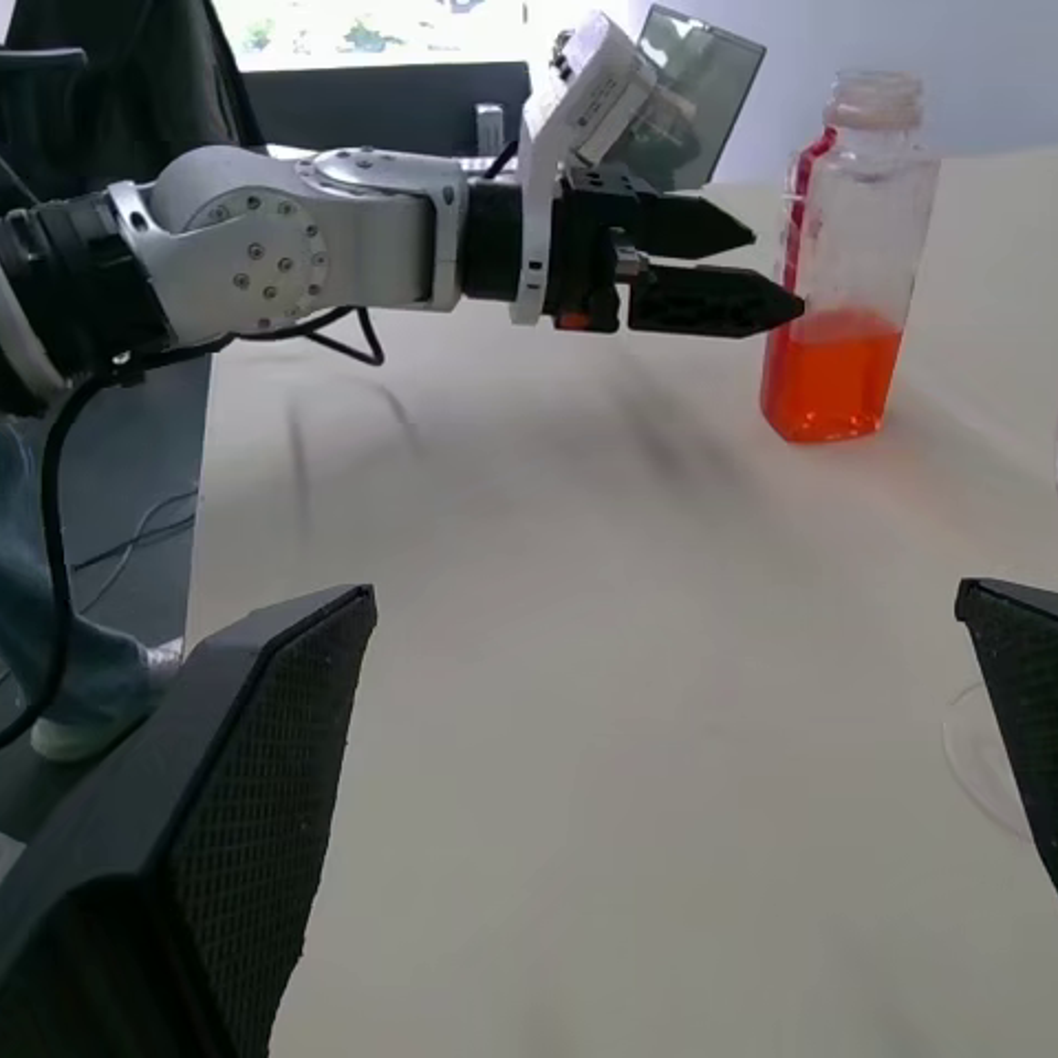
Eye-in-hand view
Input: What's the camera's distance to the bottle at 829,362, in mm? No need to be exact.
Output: 390 millimeters
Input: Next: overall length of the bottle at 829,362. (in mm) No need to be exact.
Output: 158 millimeters
